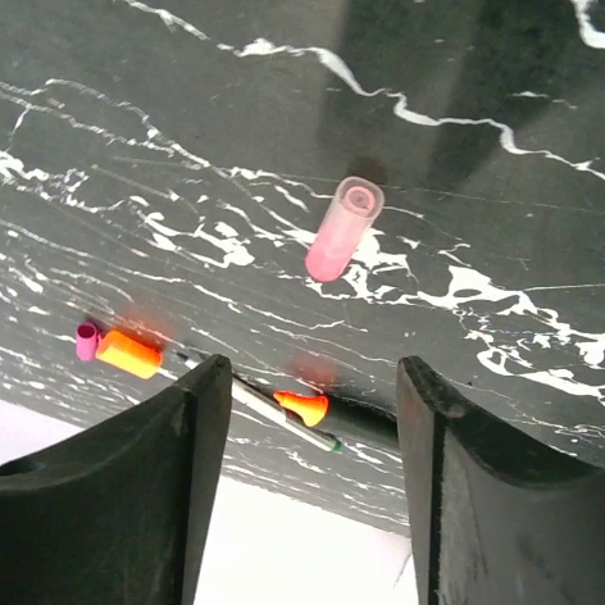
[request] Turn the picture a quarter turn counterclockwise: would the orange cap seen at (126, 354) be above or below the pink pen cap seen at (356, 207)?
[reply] Below
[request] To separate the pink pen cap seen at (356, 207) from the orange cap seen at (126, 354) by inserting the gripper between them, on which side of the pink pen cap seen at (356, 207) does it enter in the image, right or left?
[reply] Left
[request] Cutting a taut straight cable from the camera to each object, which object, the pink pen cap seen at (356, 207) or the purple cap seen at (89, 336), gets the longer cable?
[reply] The purple cap
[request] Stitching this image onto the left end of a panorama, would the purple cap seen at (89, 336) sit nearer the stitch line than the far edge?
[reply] No
